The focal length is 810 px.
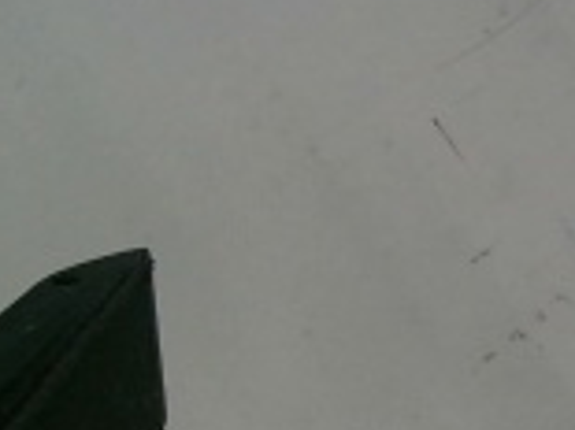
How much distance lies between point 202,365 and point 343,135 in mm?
85

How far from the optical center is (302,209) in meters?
0.257

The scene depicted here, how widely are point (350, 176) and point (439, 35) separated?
0.178 ft

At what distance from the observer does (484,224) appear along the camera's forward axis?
9.79 inches

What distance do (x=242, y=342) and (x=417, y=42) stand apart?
0.111m

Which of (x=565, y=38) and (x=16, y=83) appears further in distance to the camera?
(x=16, y=83)

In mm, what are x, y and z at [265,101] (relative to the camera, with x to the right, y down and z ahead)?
(-6, -36, 263)

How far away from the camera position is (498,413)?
0.792 feet

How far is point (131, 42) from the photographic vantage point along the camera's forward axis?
0.271 metres

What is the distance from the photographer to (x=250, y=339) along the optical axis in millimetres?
255

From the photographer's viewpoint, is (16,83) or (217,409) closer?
(217,409)

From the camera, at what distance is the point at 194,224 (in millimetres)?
261

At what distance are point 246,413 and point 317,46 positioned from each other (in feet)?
0.388

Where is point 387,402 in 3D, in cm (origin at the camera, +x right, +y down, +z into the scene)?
(3.2, 5.8, 24.7)

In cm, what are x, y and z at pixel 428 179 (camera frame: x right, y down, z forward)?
(4.5, -1.1, 25.3)

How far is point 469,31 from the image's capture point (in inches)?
10.11

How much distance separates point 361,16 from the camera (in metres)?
0.262

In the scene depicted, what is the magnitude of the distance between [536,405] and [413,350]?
0.042m

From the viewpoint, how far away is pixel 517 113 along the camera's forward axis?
0.825ft

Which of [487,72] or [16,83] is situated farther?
[16,83]

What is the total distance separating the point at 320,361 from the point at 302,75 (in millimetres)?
91
